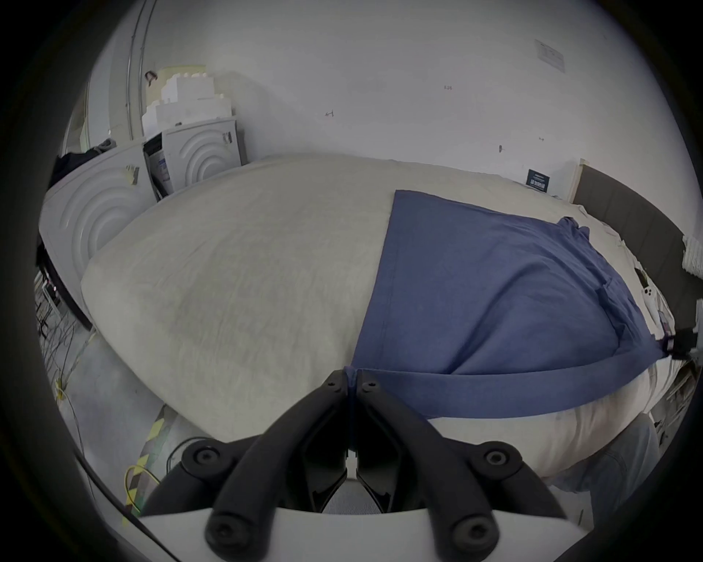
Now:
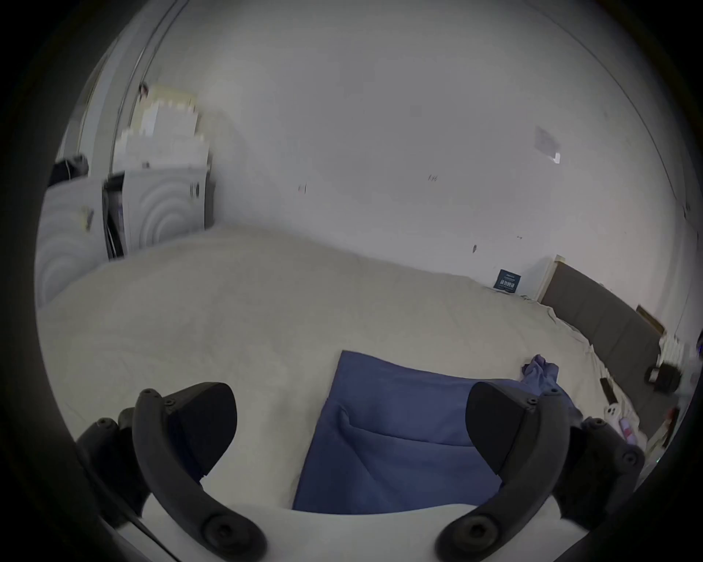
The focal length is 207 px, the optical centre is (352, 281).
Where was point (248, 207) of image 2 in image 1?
[280, 141]
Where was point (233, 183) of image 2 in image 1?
[261, 125]
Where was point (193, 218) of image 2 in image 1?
[230, 159]
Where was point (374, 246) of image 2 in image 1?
[406, 153]
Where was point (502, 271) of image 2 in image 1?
[531, 171]
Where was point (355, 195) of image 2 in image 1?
[380, 110]
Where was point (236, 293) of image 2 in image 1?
[295, 181]
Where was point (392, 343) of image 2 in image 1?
[437, 195]
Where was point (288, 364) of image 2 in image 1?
[354, 202]
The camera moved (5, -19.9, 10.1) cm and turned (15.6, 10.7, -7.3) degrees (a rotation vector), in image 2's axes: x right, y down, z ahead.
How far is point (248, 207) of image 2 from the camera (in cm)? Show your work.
Same point in image 1: (280, 141)
Lens distortion: too large to triangulate
Depth by eye: about 108.9 cm
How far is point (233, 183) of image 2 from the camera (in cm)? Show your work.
Same point in image 1: (261, 125)
Lens distortion: too large to triangulate
Depth by eye: about 104.0 cm
